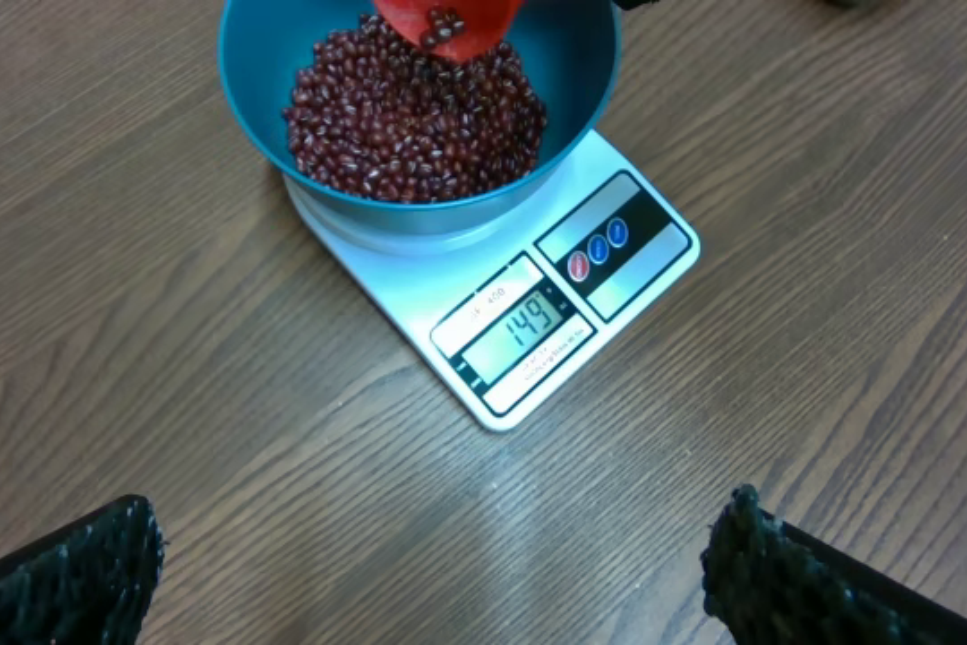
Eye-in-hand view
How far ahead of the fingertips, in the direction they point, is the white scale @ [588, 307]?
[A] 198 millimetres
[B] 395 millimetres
A
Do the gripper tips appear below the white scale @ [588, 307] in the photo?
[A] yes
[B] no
A
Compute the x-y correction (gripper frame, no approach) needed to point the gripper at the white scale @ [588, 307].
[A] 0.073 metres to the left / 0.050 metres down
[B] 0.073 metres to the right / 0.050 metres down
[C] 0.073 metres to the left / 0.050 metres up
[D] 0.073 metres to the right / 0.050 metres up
B
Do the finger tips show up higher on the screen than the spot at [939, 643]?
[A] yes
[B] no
A
